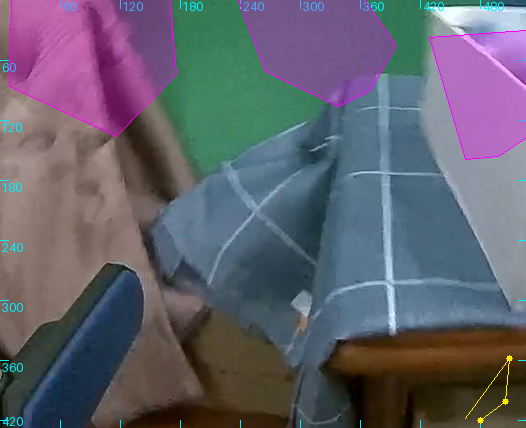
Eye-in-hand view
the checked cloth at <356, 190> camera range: 13.8 in
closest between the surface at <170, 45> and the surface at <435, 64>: the surface at <435, 64>
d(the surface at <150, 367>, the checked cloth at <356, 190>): 17.1 in
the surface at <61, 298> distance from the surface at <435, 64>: 20.1 in
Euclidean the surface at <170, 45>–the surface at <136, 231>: 10.7 in
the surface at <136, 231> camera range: 23.8 in
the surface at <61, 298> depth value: 23.4 in
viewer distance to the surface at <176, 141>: 27.5 in
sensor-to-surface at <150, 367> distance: 25.5 in
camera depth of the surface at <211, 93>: 27.2 in
